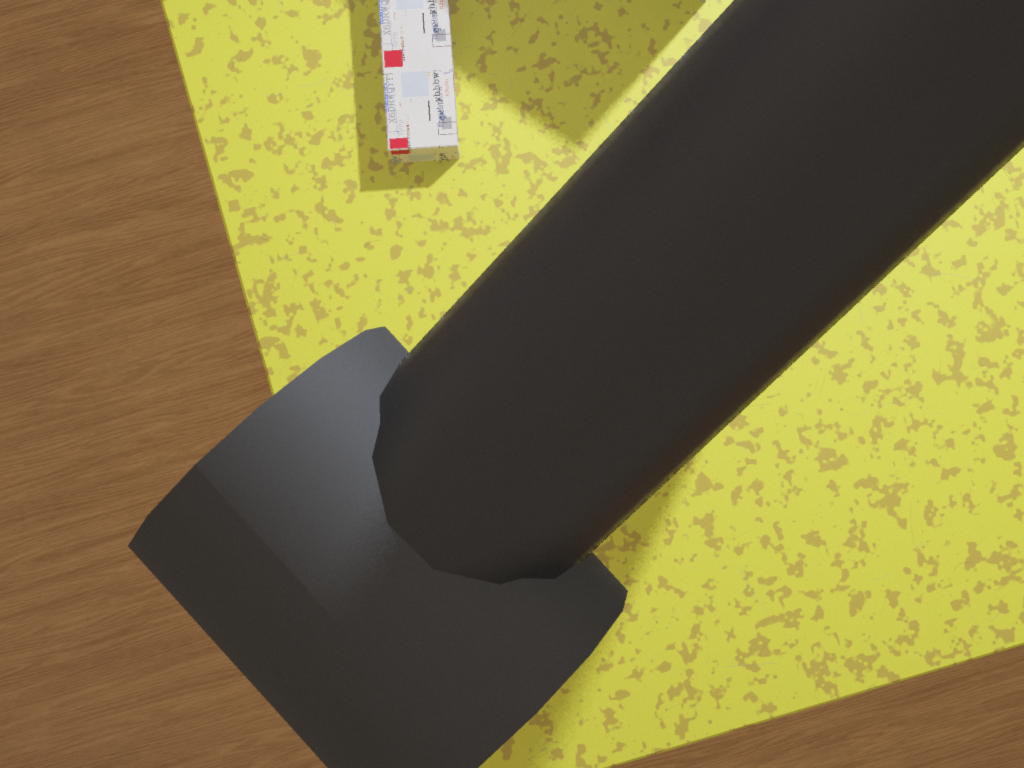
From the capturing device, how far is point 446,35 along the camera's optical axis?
877mm

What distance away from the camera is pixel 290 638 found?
0.284 m

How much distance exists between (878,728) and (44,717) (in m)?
1.164

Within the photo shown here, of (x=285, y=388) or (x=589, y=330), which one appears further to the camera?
(x=285, y=388)

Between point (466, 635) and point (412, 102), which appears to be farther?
point (412, 102)

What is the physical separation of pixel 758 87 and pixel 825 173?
0.069 feet

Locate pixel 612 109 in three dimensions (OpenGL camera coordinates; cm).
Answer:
(7.2, 19.7, -91.5)

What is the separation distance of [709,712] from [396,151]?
0.446 m

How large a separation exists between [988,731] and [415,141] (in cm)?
133.8

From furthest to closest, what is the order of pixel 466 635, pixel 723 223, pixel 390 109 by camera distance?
pixel 390 109
pixel 466 635
pixel 723 223

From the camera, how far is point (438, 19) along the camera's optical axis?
87.7 cm

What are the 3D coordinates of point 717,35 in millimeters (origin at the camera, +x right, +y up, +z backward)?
(42, 71, -259)

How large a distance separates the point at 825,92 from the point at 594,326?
6.4 cm

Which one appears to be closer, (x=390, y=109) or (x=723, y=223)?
(x=723, y=223)

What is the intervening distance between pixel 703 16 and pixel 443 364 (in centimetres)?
70.5

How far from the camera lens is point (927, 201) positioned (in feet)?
0.825

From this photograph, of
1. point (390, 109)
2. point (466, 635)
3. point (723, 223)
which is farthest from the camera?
point (390, 109)

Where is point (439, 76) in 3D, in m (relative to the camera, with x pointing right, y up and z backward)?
(-0.050, 0.211, -0.875)

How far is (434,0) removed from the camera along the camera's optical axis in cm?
87.8

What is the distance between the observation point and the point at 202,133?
914 millimetres

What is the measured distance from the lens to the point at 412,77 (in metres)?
0.875

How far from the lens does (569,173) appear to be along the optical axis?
35.94 inches

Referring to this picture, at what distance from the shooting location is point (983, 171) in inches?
9.94
